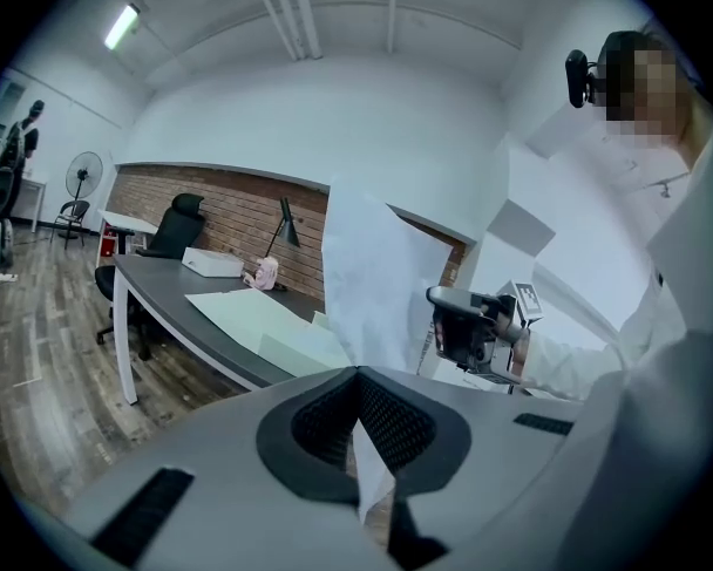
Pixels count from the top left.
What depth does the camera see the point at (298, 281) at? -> 1092 mm
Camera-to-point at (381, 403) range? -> 82 mm
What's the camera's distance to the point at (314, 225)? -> 1080 mm
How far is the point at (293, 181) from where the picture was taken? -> 1004 mm
